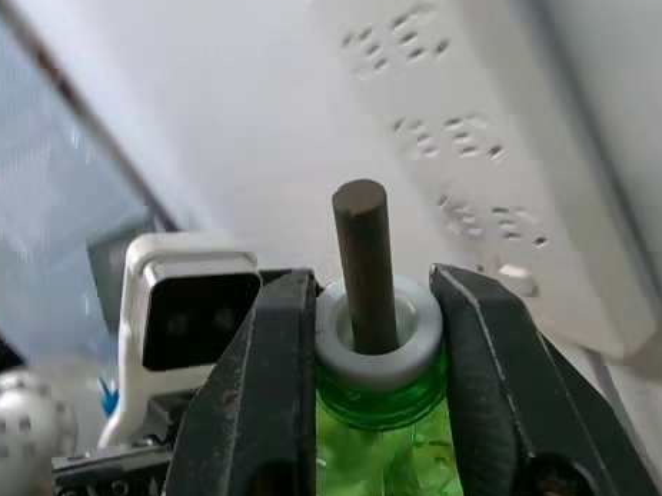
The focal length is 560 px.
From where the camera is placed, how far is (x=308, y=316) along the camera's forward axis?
83 mm

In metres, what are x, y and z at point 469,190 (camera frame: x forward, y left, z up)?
(0.220, -0.055, 0.022)

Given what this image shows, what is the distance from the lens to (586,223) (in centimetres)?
19.5

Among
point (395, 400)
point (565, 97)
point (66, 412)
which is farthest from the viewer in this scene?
point (66, 412)

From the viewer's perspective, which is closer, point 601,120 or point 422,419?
point 422,419

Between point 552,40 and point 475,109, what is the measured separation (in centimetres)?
3.3

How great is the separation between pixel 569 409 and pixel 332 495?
0.051 m

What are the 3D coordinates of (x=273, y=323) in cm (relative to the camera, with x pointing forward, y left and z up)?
(7.9, 0.8, -1.1)

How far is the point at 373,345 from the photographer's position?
8.7 cm

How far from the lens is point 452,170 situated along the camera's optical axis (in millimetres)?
220

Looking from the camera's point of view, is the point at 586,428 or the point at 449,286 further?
the point at 449,286

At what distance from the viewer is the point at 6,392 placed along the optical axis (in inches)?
10.19

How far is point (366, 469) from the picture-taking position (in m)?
0.097

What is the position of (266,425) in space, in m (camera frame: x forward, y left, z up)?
(0.064, 0.007, -0.020)

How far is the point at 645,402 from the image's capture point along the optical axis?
277 millimetres

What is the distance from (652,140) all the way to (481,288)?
0.127m

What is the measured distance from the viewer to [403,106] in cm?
21.4

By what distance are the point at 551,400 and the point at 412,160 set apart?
0.180 meters

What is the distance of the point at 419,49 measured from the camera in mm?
184

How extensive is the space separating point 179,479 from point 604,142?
18.2 cm

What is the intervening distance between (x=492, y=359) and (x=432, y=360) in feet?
0.053

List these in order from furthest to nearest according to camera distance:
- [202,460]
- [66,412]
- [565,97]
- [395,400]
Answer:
[66,412]
[565,97]
[395,400]
[202,460]
